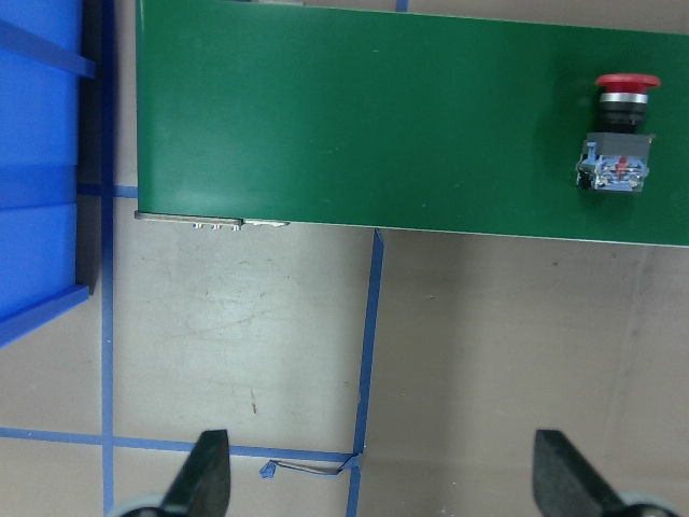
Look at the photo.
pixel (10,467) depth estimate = 50.2 cm.
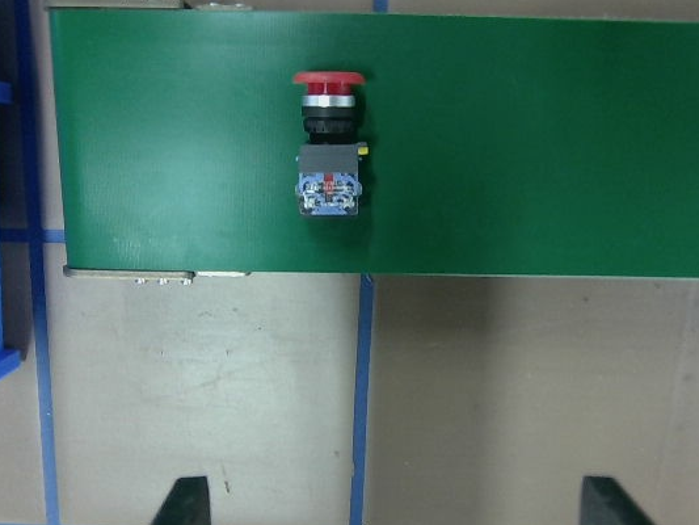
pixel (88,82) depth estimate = 36.3 cm.
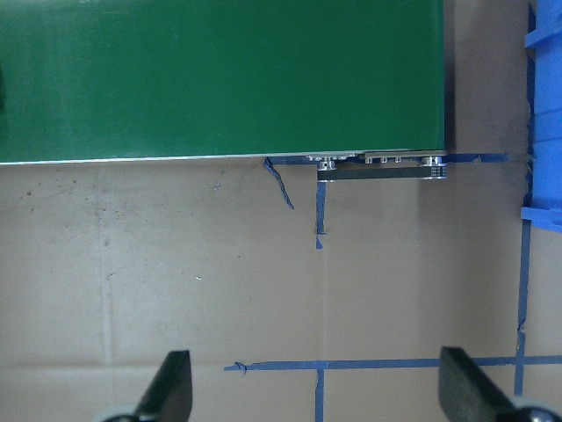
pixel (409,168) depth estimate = 39.4 cm.
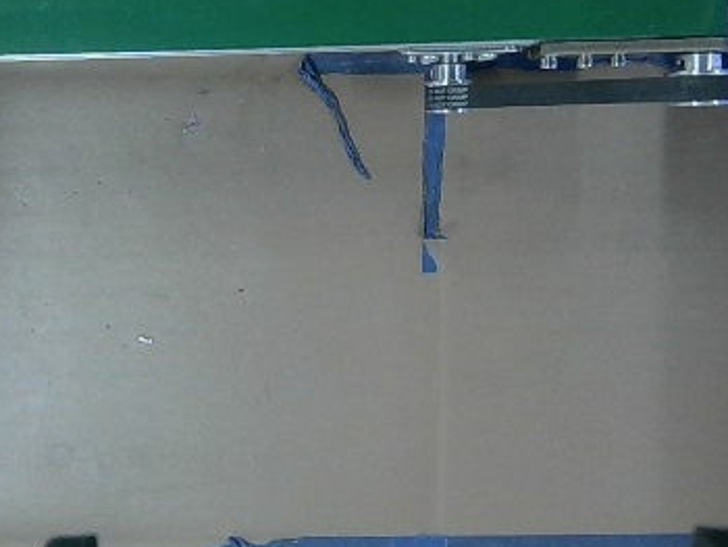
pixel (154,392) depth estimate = 47.7 cm.
